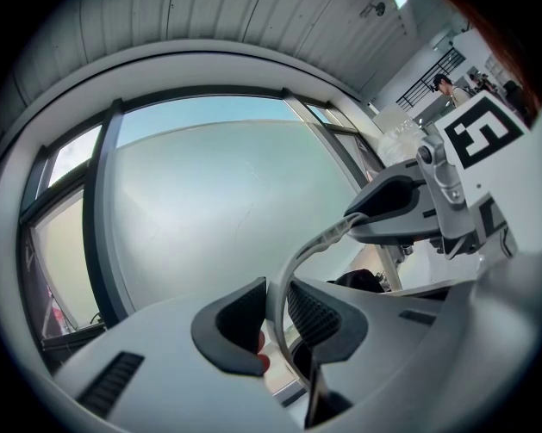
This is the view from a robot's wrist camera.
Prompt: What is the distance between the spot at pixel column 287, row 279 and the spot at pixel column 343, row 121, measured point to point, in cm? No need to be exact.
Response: Roughly 236 cm.

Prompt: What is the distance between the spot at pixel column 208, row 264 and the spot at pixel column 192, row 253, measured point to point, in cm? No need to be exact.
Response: Roughly 8 cm.

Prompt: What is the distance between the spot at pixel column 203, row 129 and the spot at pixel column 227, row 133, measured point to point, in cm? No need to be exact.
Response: Roughly 16 cm.

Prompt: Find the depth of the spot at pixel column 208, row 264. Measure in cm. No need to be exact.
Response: I'd say 48 cm.

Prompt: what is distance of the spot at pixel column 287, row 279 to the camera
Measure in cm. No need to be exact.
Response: Its depth is about 9 cm.

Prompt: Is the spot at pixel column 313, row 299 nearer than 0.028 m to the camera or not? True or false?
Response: false

